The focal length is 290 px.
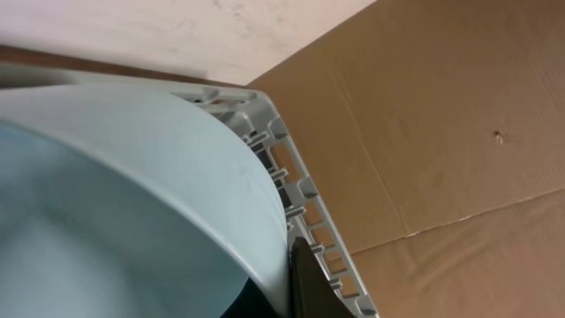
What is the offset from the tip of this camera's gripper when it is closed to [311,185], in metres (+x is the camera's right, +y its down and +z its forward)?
(0.045, 0.004, 0.314)

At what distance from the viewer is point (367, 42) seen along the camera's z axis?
50.2 cm

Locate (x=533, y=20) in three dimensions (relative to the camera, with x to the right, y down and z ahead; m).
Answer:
(0.368, -0.198, 0.412)

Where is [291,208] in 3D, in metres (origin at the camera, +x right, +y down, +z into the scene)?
(0.017, 0.072, 0.408)

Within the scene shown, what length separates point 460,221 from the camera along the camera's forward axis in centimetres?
49.2

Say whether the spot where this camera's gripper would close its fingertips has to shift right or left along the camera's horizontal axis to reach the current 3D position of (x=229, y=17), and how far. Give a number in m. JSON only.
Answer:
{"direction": "left", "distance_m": 0.060}

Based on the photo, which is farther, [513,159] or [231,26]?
[513,159]

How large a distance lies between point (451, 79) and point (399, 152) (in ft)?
0.469

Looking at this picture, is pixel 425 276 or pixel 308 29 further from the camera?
pixel 425 276

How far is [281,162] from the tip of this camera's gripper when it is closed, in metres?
0.329

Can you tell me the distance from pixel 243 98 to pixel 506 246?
1.608 feet

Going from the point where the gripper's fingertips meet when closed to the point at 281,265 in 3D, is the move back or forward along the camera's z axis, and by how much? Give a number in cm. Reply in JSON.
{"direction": "back", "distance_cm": 2.3}

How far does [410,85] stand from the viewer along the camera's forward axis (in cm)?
48.5

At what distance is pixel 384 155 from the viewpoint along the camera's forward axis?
0.520 metres

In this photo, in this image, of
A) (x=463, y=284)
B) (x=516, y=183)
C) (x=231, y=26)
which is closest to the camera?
(x=231, y=26)

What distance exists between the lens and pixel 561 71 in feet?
1.335

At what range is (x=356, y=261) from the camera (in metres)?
0.575

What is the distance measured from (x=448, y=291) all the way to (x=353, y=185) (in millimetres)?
253

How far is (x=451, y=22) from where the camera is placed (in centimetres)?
45.0

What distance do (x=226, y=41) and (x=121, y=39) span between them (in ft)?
0.468

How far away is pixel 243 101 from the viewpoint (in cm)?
37.3

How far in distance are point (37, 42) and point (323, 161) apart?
1.477 feet

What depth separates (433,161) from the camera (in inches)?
19.26

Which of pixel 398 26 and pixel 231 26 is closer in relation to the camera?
pixel 231 26

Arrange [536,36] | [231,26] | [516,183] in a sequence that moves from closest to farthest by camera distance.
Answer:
[231,26]
[536,36]
[516,183]

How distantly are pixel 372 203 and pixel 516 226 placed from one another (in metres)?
0.226

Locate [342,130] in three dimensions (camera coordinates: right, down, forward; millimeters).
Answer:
(120, -52, 543)
